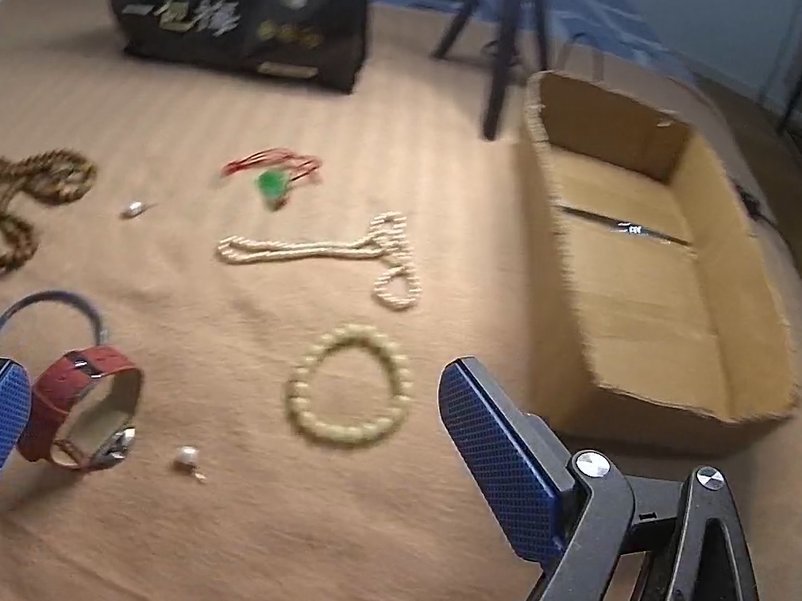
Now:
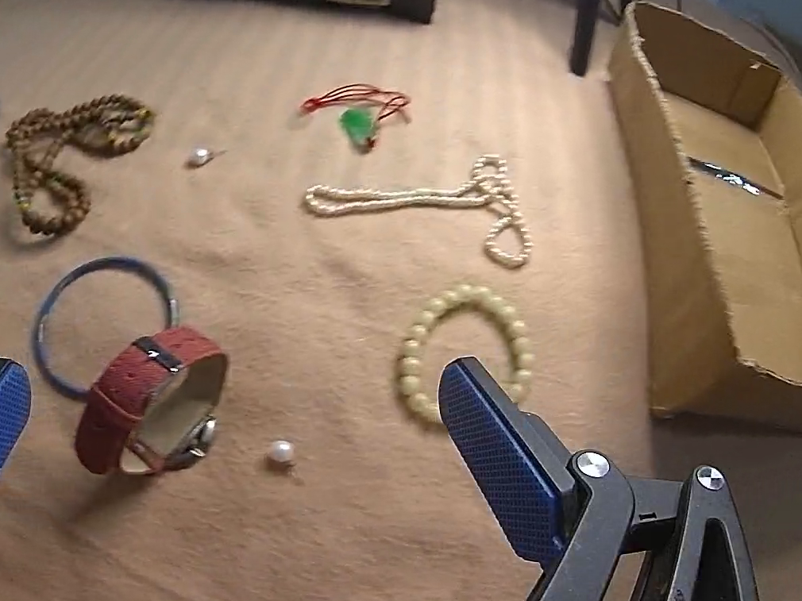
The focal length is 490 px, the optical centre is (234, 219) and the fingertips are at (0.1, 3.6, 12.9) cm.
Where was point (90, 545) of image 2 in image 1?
[25, 531]
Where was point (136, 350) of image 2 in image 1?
[67, 360]
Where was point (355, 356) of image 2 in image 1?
[253, 379]
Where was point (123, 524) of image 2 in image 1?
[53, 514]
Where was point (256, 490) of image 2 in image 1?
[165, 487]
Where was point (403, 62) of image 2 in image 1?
[322, 129]
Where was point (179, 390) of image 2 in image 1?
[103, 402]
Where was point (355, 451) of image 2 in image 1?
[250, 458]
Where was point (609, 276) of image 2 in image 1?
[492, 318]
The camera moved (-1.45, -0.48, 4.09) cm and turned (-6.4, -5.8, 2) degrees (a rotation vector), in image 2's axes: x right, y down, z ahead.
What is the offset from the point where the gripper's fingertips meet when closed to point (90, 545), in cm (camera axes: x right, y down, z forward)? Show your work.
Same point in image 1: (25, 531)
Lens distortion: too large to triangulate
Estimated depth: about 15.5 cm
Right of the camera: about -5.6 cm
Down from the camera: about 12.8 cm
From the fingertips = (right, down, depth) - fingertips = (-5.6, 12.8, 15.5) - (0.1, 3.6, 12.9) = (-5.7, 9.2, 2.6) cm
Would the fingertips close on that exact spot? no
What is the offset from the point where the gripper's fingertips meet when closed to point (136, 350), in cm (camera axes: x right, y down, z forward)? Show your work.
Same point in image 1: (67, 360)
Lens distortion: too large to triangulate
Estimated depth: about 15.1 cm
Right of the camera: about -3.1 cm
Down from the camera: about 4.2 cm
From the fingertips = (right, down, depth) - fingertips = (-3.1, 4.2, 15.1) - (0.1, 3.6, 12.9) = (-3.2, 0.6, 2.2) cm
Would the fingertips close on that exact spot? no
